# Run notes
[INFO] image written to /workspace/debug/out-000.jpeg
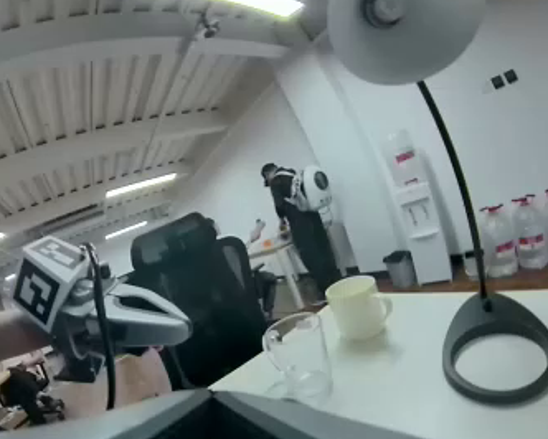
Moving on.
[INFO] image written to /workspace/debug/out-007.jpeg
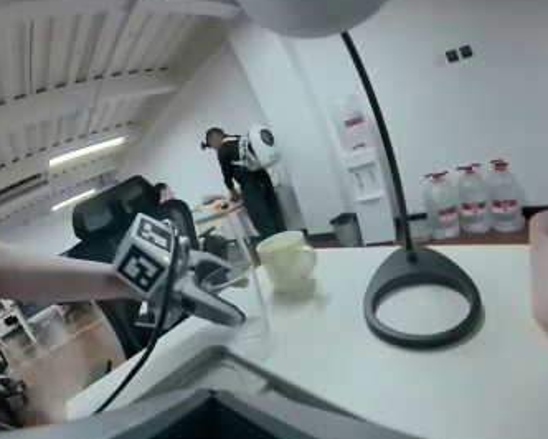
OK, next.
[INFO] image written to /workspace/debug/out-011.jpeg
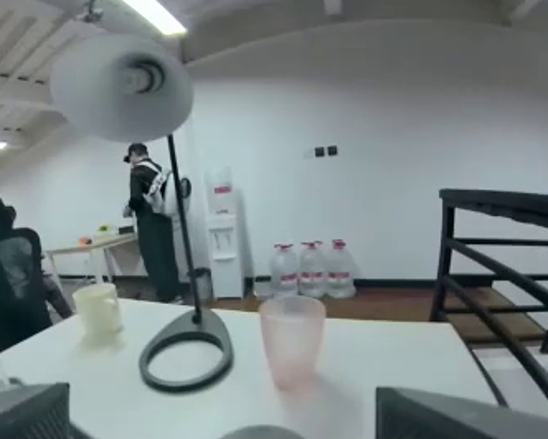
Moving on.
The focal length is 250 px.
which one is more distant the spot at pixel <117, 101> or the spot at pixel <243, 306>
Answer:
The spot at pixel <243, 306>
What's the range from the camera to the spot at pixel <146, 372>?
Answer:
0.26 m
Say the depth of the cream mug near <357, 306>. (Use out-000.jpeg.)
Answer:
0.39 m
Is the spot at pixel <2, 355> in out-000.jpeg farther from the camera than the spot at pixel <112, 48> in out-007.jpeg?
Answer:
No
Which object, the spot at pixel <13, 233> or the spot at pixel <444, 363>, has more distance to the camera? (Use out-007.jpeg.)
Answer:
The spot at pixel <13, 233>
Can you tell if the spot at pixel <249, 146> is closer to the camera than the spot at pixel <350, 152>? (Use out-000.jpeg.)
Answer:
No
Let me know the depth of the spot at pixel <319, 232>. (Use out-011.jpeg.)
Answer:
2.46 m
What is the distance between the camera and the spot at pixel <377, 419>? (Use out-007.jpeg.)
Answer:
0.17 m
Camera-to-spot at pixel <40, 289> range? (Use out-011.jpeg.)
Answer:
0.63 m
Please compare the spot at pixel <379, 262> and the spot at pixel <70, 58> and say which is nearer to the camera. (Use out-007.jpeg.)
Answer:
The spot at pixel <379, 262>
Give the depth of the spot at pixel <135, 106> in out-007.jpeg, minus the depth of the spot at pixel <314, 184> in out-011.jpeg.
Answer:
1.27 m
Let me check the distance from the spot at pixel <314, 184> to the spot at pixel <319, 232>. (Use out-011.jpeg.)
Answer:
0.46 m
